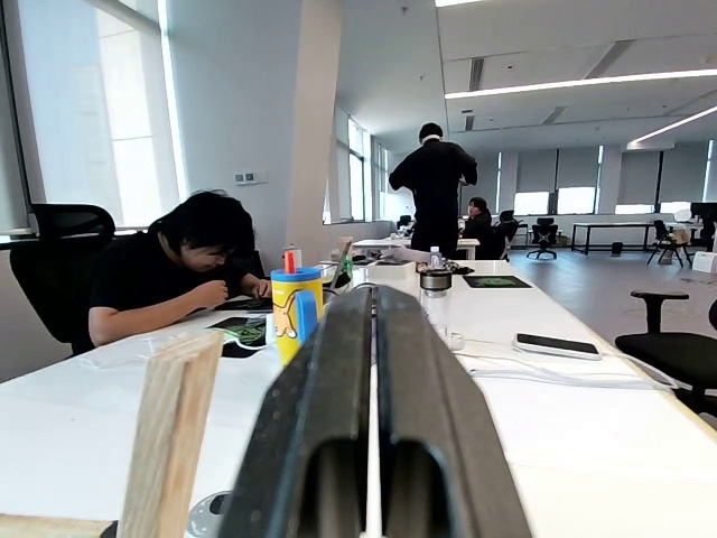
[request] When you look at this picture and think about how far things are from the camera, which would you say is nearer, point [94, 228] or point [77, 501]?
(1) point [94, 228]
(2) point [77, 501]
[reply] (2)
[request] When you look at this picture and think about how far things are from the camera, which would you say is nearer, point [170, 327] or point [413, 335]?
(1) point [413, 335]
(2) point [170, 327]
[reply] (1)
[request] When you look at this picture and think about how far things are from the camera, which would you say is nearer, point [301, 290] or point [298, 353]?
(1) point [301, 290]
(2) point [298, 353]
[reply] (2)
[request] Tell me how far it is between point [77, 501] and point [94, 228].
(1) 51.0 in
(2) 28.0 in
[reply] (1)
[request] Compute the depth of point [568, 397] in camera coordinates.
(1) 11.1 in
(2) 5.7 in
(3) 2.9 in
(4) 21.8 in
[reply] (4)
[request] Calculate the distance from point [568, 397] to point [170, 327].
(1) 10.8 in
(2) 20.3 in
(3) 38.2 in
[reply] (3)
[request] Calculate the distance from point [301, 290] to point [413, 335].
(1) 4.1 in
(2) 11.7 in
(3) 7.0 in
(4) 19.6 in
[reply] (4)
